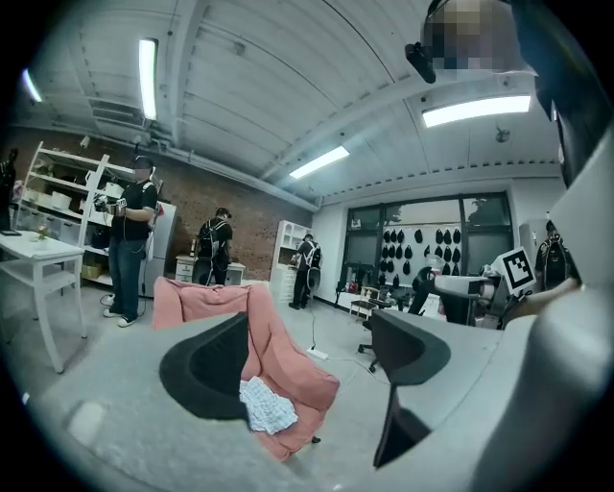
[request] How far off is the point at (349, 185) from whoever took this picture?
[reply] Its depth is about 343.6 centimeters.
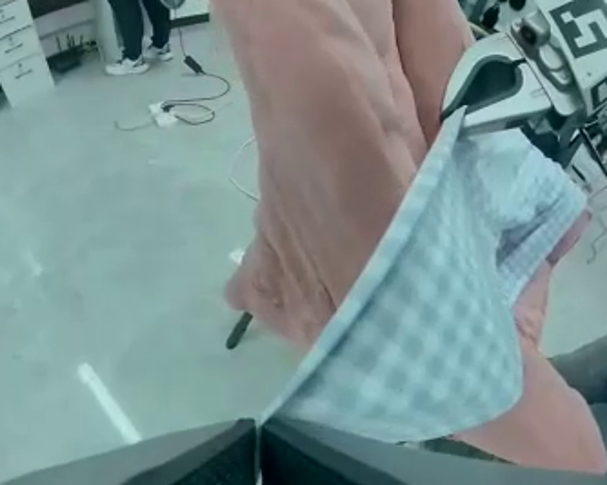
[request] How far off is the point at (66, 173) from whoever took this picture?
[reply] Its depth is about 100.2 centimeters.
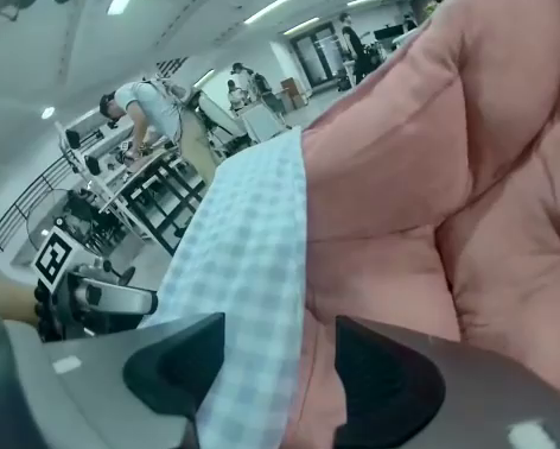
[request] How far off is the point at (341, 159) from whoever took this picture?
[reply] Its depth is about 26.6 centimeters.
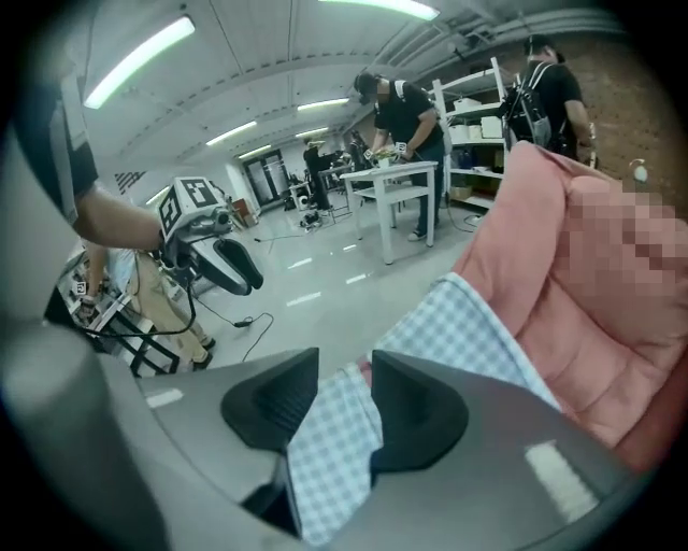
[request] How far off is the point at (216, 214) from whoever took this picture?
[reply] Its depth is about 19.3 centimeters.
